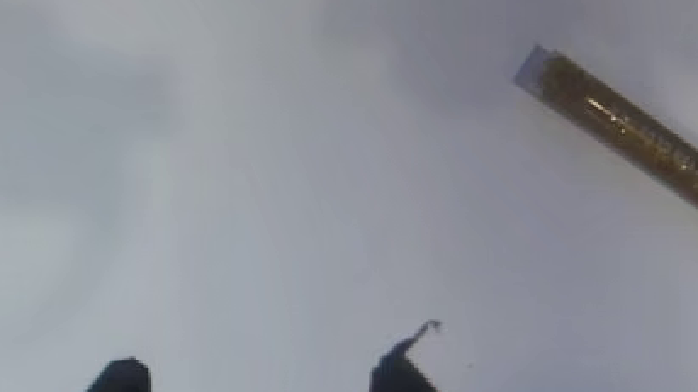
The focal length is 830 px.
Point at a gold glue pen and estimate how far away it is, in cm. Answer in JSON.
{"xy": [586, 100], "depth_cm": 26.3}
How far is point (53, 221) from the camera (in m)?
0.261
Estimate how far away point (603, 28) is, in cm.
27.1
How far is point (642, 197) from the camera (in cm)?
27.8
